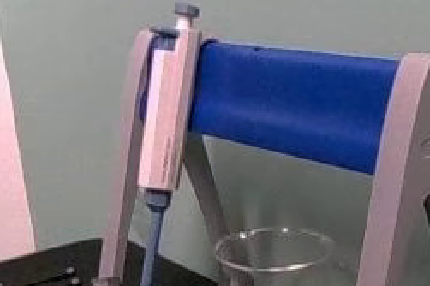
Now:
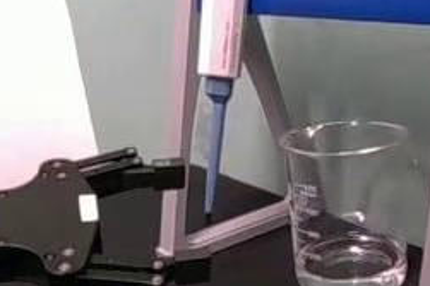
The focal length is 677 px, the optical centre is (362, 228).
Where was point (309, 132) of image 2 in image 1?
[242, 236]
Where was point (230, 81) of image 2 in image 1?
[169, 193]
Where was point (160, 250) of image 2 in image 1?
out of view
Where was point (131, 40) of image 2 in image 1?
[71, 114]
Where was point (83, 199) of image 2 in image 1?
out of view
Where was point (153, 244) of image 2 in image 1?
out of view
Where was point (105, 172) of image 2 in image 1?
out of view
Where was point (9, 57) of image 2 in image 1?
out of view
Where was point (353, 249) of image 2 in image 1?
out of view
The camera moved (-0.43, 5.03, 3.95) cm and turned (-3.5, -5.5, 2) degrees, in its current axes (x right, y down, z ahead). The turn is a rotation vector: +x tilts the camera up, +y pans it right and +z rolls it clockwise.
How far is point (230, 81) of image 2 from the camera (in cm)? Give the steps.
Match in image 1: (169, 193)
Lens distortion: small
With the camera's turn undone = (169, 193) rotated by (3.5, 5.5, -2) degrees = (235, 158)
Shift in y = 158 - 81 = 77 px
Pixels from centre = 158 - 228 = -70 px
Depth = (focal length * move down - pixels from centre * move ahead) / shift = (677 * 5.03 - (-70) * 3.95) / 77 = (3405.31 - (-276.5)) / 77 = 3681.81 / 77 = 47.8 cm
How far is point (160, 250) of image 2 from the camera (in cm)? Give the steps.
Match in image 1: out of view, so can't triangulate
Depth ≈ 56.9 cm
